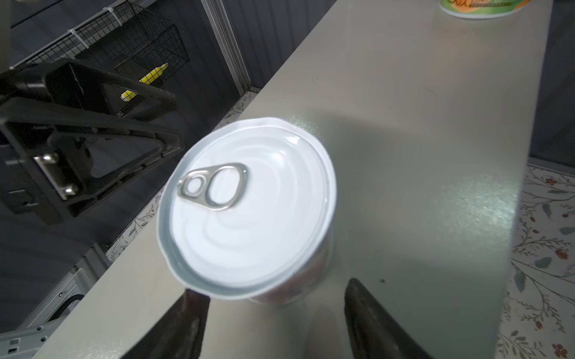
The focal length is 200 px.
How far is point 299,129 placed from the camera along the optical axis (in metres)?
0.093

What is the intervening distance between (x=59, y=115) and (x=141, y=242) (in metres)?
0.093

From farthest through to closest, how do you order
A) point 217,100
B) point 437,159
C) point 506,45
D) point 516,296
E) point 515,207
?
point 217,100 → point 516,296 → point 506,45 → point 437,159 → point 515,207

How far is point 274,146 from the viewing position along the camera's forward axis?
0.305 feet

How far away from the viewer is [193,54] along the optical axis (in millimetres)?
657

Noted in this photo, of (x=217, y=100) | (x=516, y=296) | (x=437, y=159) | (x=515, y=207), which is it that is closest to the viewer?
(x=515, y=207)

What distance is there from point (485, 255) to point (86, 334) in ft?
0.782

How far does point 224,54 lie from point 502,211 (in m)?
0.836

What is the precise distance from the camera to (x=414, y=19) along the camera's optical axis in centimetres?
21.5

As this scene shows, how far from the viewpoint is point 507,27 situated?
6.97 inches

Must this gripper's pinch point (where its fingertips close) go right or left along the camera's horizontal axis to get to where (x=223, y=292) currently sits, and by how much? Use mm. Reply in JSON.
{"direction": "left", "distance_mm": 16}

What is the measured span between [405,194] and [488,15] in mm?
198

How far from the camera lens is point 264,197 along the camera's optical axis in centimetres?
8.1

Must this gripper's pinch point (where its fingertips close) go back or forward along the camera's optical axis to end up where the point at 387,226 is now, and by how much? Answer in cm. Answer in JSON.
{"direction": "forward", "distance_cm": 2.6}

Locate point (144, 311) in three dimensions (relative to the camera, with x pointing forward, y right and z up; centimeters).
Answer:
(12.9, -8.4, -8.2)

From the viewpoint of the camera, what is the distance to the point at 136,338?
12.2 cm

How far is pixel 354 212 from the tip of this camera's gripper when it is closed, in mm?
67

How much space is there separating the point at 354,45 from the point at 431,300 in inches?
8.80

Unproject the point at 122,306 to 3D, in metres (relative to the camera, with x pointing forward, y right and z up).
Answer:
(0.134, -0.103, -0.082)

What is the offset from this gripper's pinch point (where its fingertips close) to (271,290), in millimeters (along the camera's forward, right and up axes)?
(-31, -1, 17)

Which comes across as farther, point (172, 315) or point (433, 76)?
point (433, 76)

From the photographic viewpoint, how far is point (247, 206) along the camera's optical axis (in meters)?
0.081

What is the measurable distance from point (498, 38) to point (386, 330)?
246mm

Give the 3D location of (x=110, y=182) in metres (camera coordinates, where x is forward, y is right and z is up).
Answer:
(0.132, -0.109, -0.005)

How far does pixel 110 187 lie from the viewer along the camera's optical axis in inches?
5.39

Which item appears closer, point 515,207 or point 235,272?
point 235,272

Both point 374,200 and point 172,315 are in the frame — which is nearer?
point 172,315
